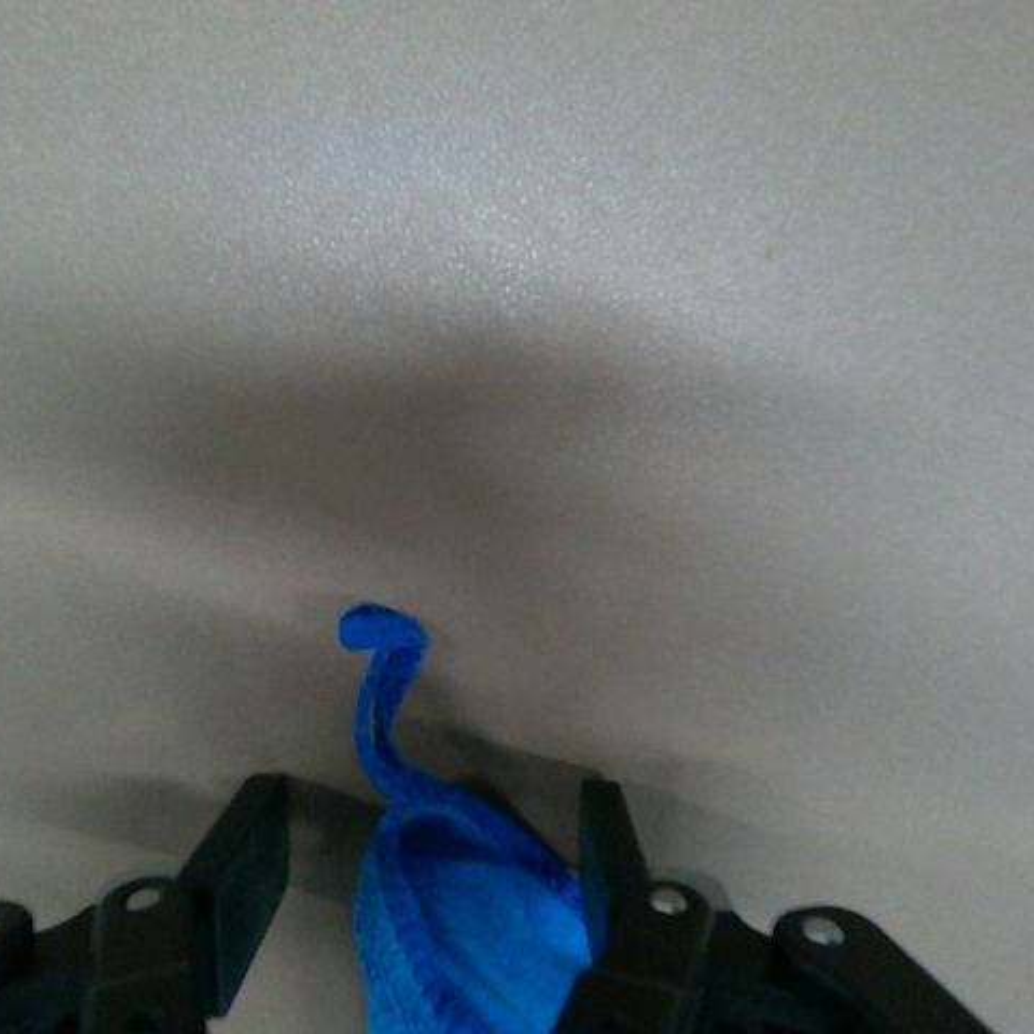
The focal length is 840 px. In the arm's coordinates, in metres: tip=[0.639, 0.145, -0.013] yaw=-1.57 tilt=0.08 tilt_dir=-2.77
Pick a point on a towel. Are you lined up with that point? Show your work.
Towel: at (444, 918)
Spot straight below the gripper: (439, 823)
Offset right in the image ≈ 0.002 m
Offset up in the image ≈ -0.002 m
Image right, in the arm's axes = (cos(yaw), sin(yaw)) = (cos(-1.57), sin(-1.57)) = (0.001, -1.000)
Image up, in the arm's axes = (-sin(yaw), cos(yaw)) = (1.000, 0.001)
Move = offset right × image right + offset up × image up = 0.002 × (0.001, -1.000) + (-0.002) × (1.000, 0.001) = (-0.002, -0.002) m
Target = tip + move = (0.639, 0.145) + (-0.002, -0.002) = (0.637, 0.143) m
Distance to move = √((-0.002)² + (-0.002)²) = 0.003 m
Lined up (within 0.02 m)? 0.003 < 0.02, so yes
